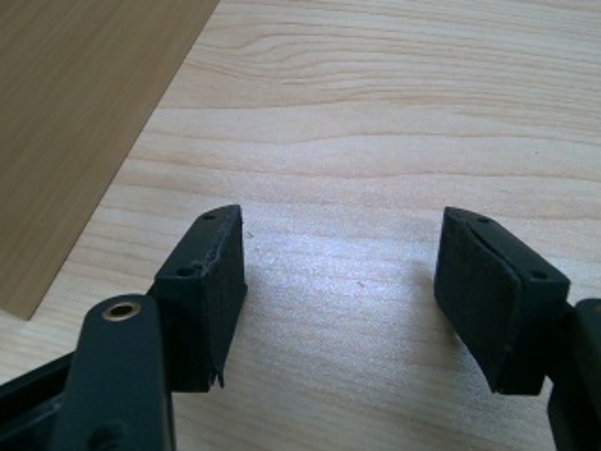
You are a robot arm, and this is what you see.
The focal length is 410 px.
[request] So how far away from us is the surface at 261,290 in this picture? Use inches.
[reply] 4.3in
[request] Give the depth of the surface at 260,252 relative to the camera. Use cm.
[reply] 11.4cm
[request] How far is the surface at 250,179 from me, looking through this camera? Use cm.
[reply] 12.6cm
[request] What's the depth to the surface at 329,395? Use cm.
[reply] 9.5cm
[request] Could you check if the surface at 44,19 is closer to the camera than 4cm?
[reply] No
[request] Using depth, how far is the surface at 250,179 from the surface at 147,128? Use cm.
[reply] 4.1cm
